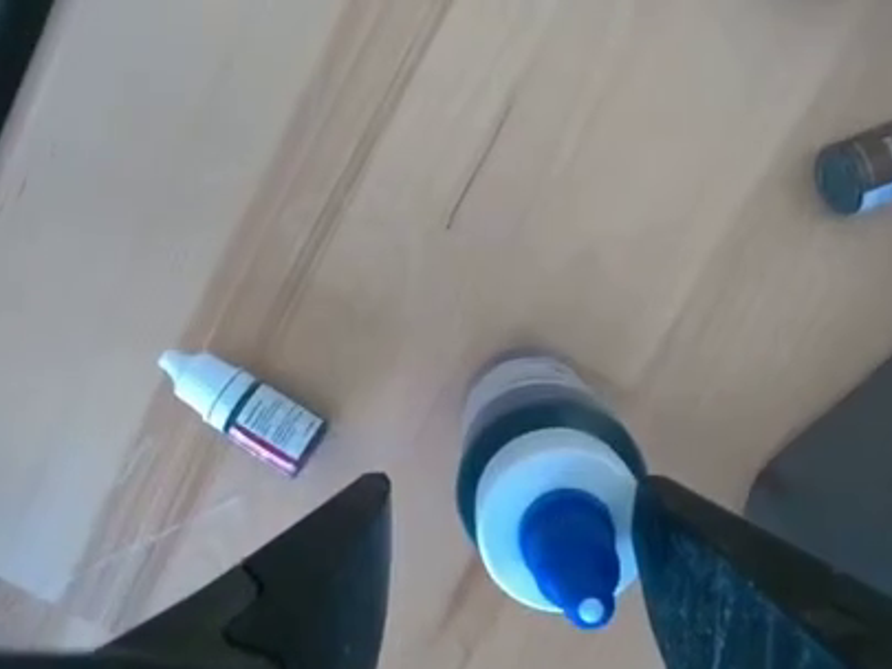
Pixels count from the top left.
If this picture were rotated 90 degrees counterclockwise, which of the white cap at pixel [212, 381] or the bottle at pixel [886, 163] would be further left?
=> the bottle
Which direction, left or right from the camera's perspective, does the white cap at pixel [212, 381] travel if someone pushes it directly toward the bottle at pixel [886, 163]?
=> right
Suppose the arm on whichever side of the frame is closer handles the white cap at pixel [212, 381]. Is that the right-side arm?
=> no
